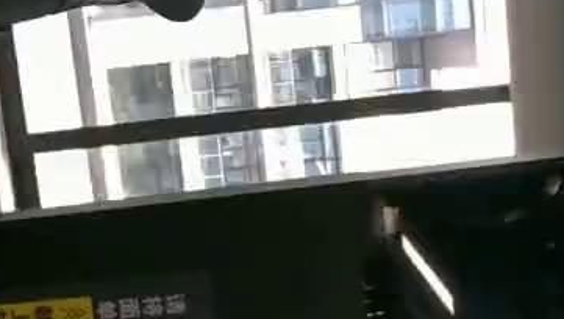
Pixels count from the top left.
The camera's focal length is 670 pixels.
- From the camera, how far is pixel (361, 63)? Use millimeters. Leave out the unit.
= 2484
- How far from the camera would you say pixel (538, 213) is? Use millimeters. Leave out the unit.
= 454
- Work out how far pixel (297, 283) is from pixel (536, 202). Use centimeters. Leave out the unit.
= 17.1
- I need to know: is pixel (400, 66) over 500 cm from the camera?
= no
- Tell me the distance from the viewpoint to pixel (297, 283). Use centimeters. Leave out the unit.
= 45.8
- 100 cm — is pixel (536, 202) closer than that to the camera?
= yes
